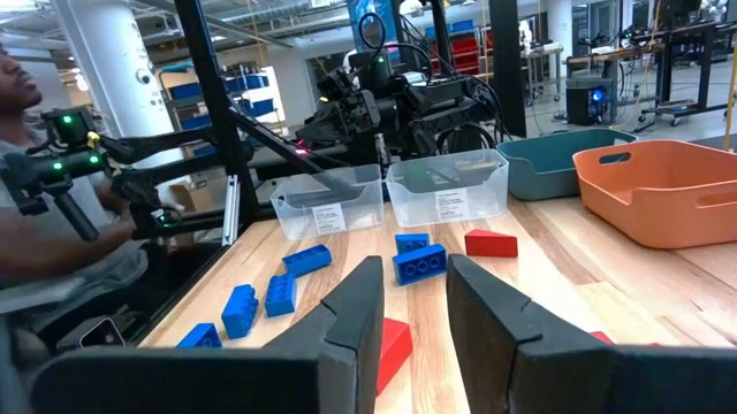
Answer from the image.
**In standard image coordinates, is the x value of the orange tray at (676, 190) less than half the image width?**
No.

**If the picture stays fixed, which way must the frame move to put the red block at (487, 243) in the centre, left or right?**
Right.

